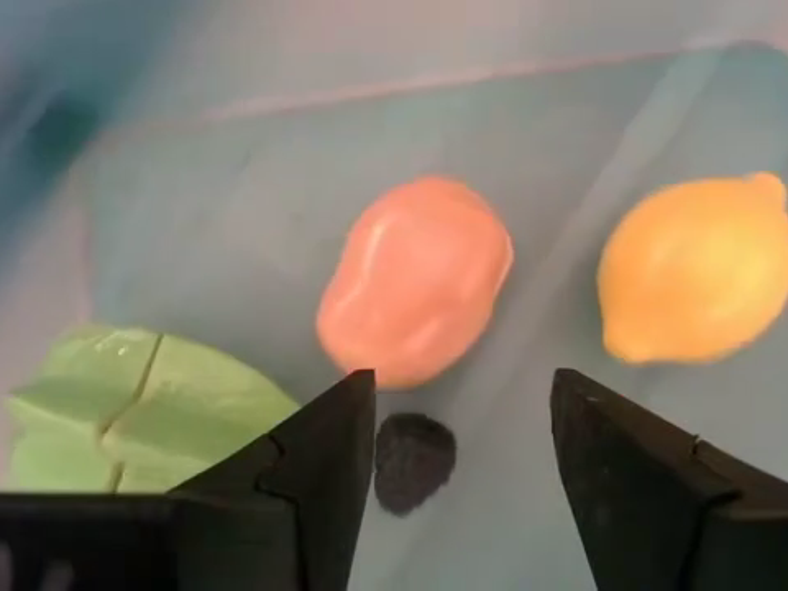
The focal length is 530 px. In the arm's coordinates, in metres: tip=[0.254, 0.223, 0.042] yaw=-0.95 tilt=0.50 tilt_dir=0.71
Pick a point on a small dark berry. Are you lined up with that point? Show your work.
Small dark berry: at (414, 460)
Where the gripper would land: (463, 389)
Gap right in the image ≈ -0.014 m
Gap up in the image ≈ -0.020 m
Image right, in the arm's axes = (cos(yaw), sin(yaw)) = (cos(-0.95), sin(-0.95)) = (0.582, -0.813)
Image up, in the arm's axes = (-sin(yaw), cos(yaw)) = (0.813, 0.582)
Move = gap right × image right + gap up × image up = -0.014 × (0.582, -0.813) + (-0.020) × (0.813, 0.582) = (-0.024, 0.000) m
Goal = tip + move = (0.254, 0.223) + (-0.024, 0.000) = (0.230, 0.223) m
Distance to move = √((-0.024)² + 0.000²) = 0.024 m
Lined up (within 0.02 m)? 0.024 ≥ 0.02, so no
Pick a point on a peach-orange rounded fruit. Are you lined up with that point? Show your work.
Peach-orange rounded fruit: at (414, 279)
Where the gripper would land: (463, 389)
Gap right in the image ≈ -0.011 m
Gap up in the image ≈ 0.025 m
Image right, in the arm's axes = (cos(yaw), sin(yaw)) = (cos(-0.95), sin(-0.95)) = (0.582, -0.813)
Image up, in the arm's axes = (-sin(yaw), cos(yaw)) = (0.813, 0.582)
Move = gap right × image right + gap up × image up = -0.011 × (0.582, -0.813) + 0.025 × (0.813, 0.582) = (0.014, 0.023) m
Goal = tip + move = (0.254, 0.223) + (0.014, 0.023) = (0.268, 0.246) m
Distance to move = √(0.014² + 0.023²) = 0.027 m
Lined up (within 0.02 m)? 0.027 ≥ 0.02, so no
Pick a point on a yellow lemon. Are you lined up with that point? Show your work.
Yellow lemon: at (696, 266)
Where the gripper would land: (463, 389)
Gap right in the image ≈ 0.052 m
Gap up in the image ≈ 0.027 m
Image right, in the arm's axes = (cos(yaw), sin(yaw)) = (cos(-0.95), sin(-0.95)) = (0.582, -0.813)
Image up, in the arm's axes = (-sin(yaw), cos(yaw)) = (0.813, 0.582)
Move = gap right × image right + gap up × image up = 0.052 × (0.582, -0.813) + 0.027 × (0.813, 0.582) = (0.052, -0.027) m
Goal = tip + move = (0.254, 0.223) + (0.052, -0.027) = (0.306, 0.196) m
Distance to move = √(0.052² + (-0.027)²) = 0.059 m
Lined up (within 0.02 m)? 0.059 ≥ 0.02, so no
